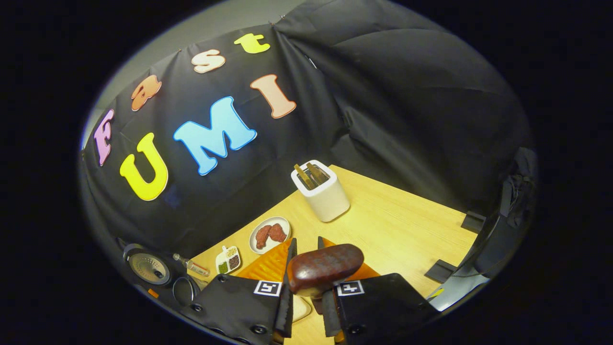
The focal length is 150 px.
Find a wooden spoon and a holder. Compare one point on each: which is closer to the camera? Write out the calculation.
Wooden spoon: pixel (325, 269), depth ≈ 6.4 cm
Holder: pixel (322, 194), depth ≈ 46.0 cm
Comparison: 6.4 < 46.0
Closer: wooden spoon
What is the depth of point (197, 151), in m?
0.606
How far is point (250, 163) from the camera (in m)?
0.762
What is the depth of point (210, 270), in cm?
48.7
